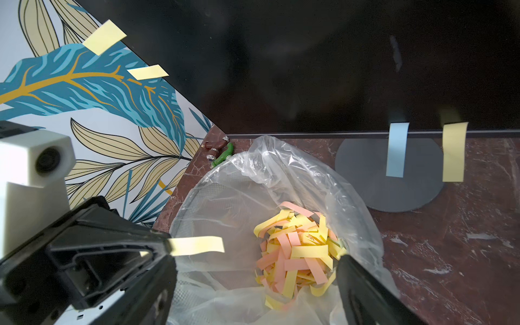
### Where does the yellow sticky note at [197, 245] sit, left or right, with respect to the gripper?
left

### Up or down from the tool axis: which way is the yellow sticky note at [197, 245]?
down

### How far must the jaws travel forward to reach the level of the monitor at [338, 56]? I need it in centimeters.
13.7

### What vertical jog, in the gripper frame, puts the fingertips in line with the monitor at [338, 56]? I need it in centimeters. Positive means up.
9.2

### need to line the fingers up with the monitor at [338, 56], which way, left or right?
right

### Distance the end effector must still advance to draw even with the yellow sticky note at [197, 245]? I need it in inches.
1.9

